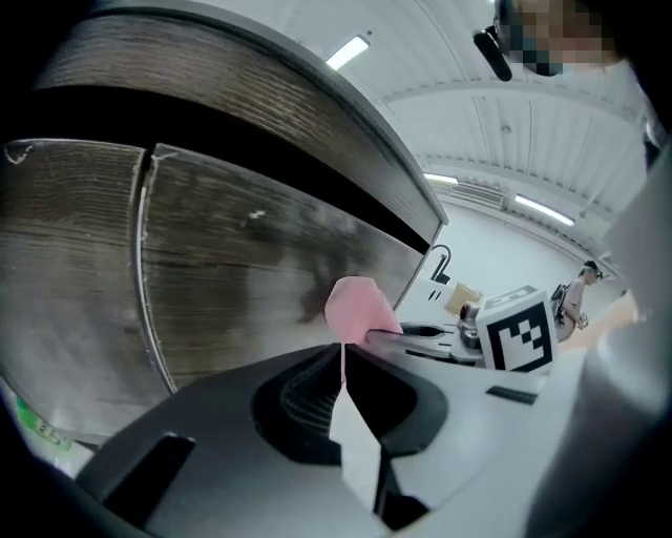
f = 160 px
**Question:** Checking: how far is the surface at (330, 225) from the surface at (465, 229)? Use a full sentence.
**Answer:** The distance separating the surface at (330, 225) and the surface at (465, 229) is roughly 477.6 centimetres.

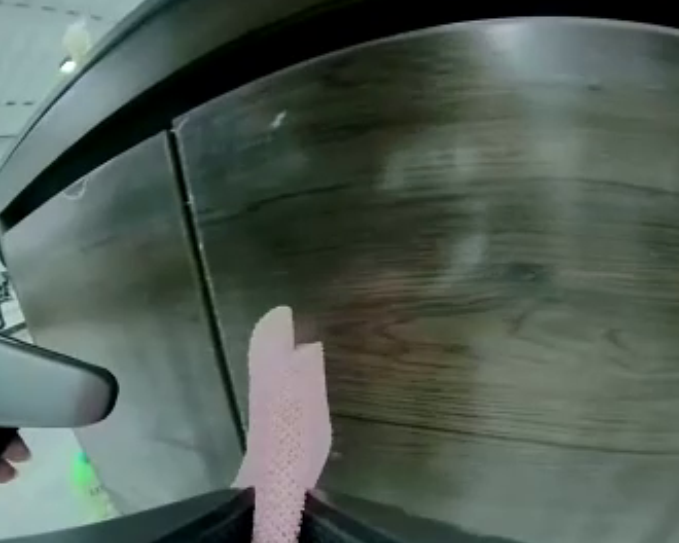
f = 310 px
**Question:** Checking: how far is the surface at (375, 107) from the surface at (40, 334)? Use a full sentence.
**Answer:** The distance separating the surface at (375, 107) and the surface at (40, 334) is roughly 47.7 centimetres.

